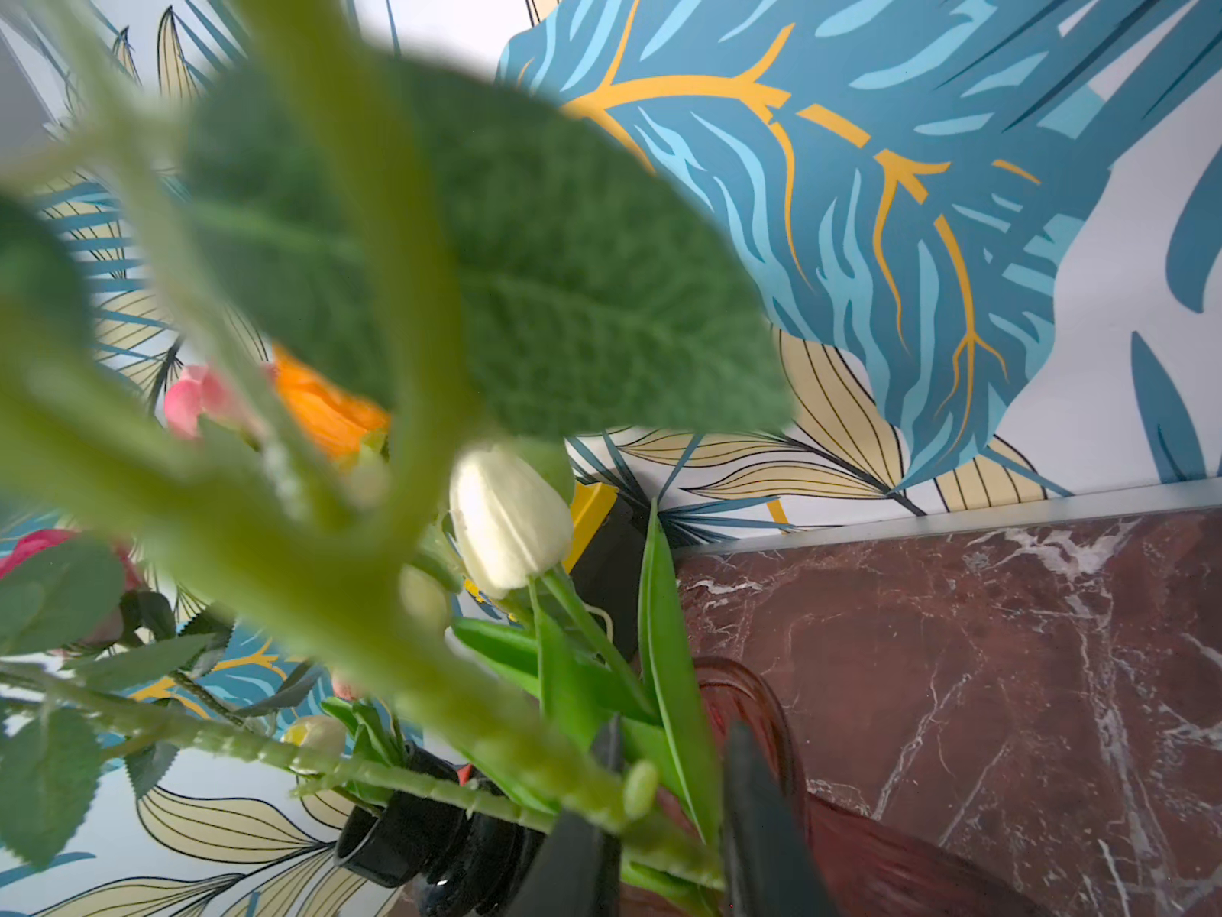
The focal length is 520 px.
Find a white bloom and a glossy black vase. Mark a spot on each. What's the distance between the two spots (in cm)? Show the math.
White bloom: pixel (510, 513), depth ≈ 14.9 cm
Glossy black vase: pixel (460, 857), depth ≈ 43.6 cm
Offset across the image ≈ 33.2 cm
Depth offset = 43.6 - 14.9 = 28.7 cm
Straight-line distance = √(offset across the image² + depth offset²) = √(33.2² + 28.7²) = 43.9 cm
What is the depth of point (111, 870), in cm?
60.7
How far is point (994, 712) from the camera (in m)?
0.308
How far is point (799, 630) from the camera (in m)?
0.465
